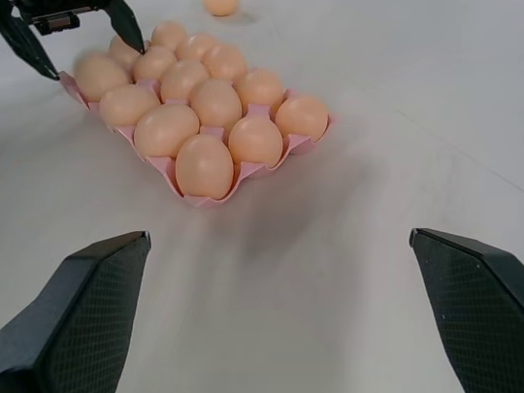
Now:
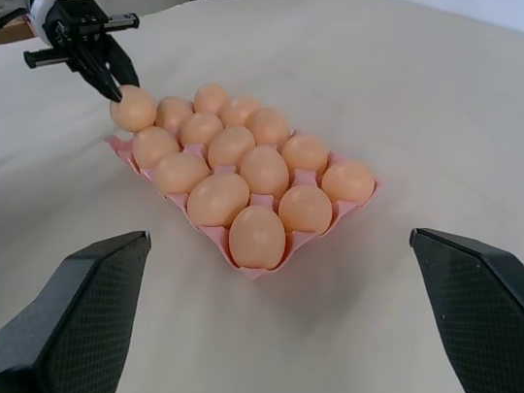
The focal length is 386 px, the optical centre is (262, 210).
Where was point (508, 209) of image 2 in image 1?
[462, 147]
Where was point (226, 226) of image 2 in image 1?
[172, 157]
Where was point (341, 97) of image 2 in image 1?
[306, 41]
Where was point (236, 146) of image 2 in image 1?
[188, 79]
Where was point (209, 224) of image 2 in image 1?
[155, 154]
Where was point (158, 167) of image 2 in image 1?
[105, 97]
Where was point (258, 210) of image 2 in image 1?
[204, 138]
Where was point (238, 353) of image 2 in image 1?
[180, 280]
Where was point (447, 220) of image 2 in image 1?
[401, 158]
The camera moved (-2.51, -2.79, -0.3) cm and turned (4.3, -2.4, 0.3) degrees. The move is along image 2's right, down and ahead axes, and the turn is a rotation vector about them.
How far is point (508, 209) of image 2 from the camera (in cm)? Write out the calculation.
In image 1: (462, 147)
Lens distortion: small
With the camera's turn undone = (462, 147) rotated by (-4.3, 2.4, -0.3) degrees = (481, 174)
Shift in y = 174 − 209 = -35 px
Pixels from centre = 174 − 210 = -36 px
Depth = (focal length × move down − pixels from centre × move ahead) ÷ shift = (386 × (-2.79) − (-36) × (-0.3)) ÷ (-35) = (-1076.94 − 10.8) ÷ (-35) = -1087.74 ÷ (-35) = 31.1 cm
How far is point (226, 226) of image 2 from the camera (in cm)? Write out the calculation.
In image 1: (172, 157)
Lens distortion: small
With the camera's turn undone = (172, 157) rotated by (-4.3, 2.4, -0.3) degrees = (189, 187)
Shift in y = 187 − 226 = -39 px
Pixels from centre = 187 − 210 = -23 px
Depth = (focal length × move down − pixels from centre × move ahead) ÷ shift = (386 × (-2.79) − (-23) × (-0.3)) ÷ (-39) = (-1076.94 − 6.9) ÷ (-39) = -1083.84 ÷ (-39) = 27.8 cm
